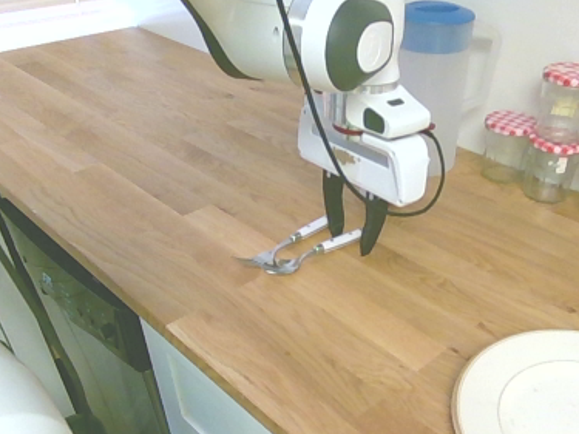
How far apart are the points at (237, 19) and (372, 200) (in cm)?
25.2
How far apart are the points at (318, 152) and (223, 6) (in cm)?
23.4
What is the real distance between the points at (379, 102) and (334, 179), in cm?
14.5
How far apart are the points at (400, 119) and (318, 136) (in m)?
0.146
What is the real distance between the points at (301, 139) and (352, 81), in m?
0.221
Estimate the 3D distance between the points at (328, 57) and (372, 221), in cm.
23.6
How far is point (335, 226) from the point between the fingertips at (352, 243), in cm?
3.5
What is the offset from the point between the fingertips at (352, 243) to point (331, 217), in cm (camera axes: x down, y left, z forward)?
-3.5, 2.9, -0.2
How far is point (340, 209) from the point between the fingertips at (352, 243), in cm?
4.9
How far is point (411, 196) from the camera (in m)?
0.686
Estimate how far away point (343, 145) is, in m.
0.730
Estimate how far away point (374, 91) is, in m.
0.657
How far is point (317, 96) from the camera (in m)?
0.755
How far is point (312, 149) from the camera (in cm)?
77.5
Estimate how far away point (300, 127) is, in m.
0.779
